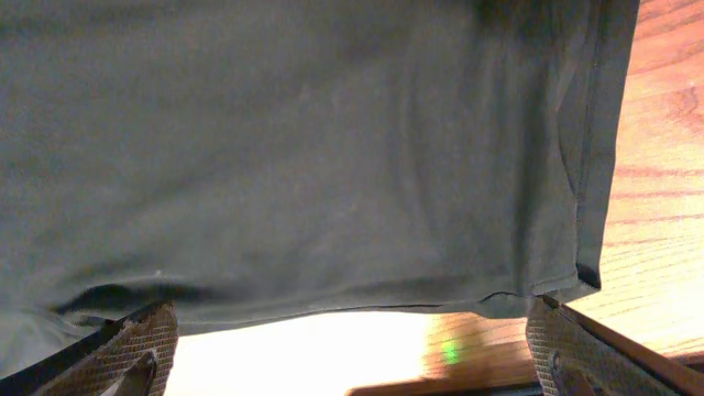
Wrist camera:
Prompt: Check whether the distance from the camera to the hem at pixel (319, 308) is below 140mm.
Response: Nope

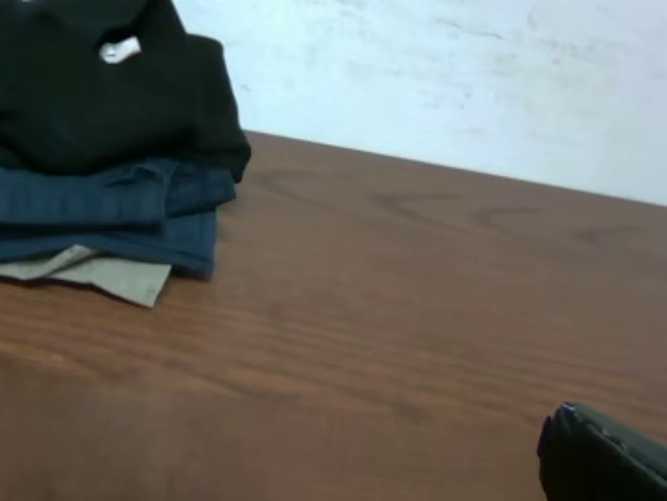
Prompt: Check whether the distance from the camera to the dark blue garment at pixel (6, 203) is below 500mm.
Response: Yep

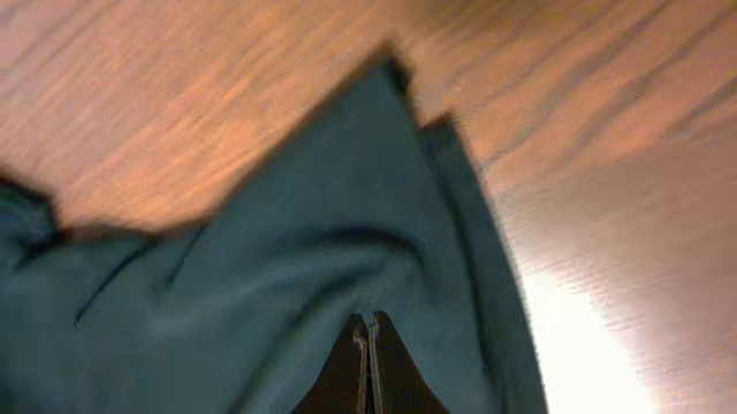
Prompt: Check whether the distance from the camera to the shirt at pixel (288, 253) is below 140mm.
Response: Nope

